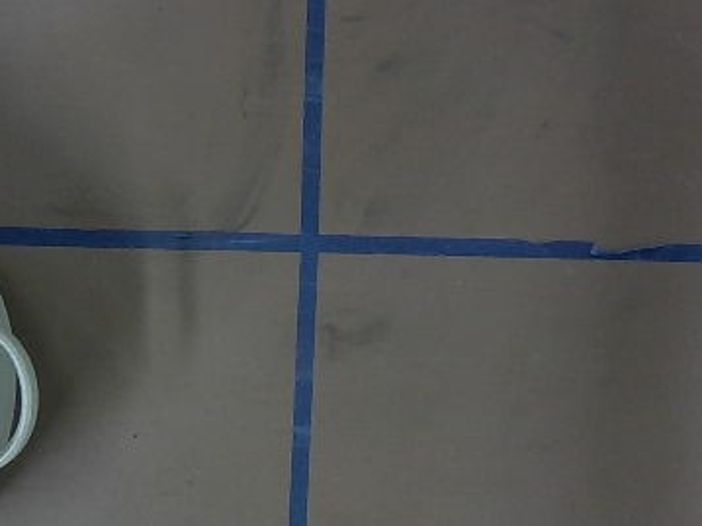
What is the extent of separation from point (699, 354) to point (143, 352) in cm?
30.4

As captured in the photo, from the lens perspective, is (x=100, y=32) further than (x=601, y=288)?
No

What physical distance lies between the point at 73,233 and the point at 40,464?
0.129 m

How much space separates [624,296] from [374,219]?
0.142 meters

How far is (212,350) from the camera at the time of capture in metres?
0.488

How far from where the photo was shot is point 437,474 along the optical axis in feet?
1.653

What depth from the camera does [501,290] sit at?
19.74 inches

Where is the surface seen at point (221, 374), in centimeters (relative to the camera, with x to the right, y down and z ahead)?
(-7.1, 6.1, 48.9)

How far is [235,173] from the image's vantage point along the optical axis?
484mm

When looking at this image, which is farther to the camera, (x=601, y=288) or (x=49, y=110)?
(x=601, y=288)

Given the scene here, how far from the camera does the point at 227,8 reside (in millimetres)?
480

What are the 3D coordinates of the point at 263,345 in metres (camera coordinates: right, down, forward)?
(-0.048, 0.045, 0.491)

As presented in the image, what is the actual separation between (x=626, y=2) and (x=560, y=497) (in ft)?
0.882

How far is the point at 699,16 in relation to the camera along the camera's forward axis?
19.81 inches

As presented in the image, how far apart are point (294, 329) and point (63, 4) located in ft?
0.695

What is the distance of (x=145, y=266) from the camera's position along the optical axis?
18.98 inches

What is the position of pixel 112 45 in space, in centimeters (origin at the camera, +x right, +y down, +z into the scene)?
(-12.6, -11.5, 47.5)

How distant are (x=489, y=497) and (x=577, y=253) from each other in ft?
0.469

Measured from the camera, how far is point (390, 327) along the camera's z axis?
49.7 centimetres

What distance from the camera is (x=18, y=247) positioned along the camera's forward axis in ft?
1.557
